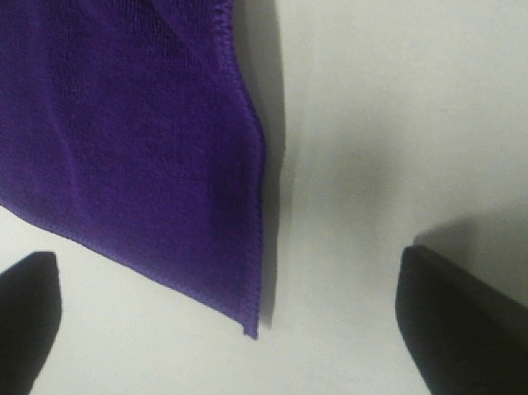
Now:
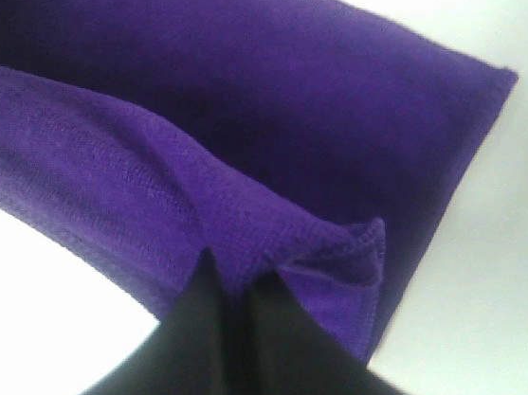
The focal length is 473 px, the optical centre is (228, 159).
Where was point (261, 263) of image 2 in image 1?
on the gripper
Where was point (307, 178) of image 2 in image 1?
out of view
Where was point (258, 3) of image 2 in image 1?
out of view
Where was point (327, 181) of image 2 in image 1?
out of view
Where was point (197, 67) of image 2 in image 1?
out of view
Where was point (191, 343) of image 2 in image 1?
on the gripper
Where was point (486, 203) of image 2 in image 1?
out of view
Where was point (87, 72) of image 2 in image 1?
out of view
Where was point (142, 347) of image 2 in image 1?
on the gripper
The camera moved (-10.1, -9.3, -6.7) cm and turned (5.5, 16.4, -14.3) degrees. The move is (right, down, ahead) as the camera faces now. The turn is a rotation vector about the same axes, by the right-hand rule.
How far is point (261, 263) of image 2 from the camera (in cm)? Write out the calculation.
Same point in image 1: it moves with the camera, so can't triangulate
Depth ≈ 10.3 cm
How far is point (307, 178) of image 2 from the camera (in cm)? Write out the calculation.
Same point in image 1: out of view, so can't triangulate
Depth ≈ 18.5 cm
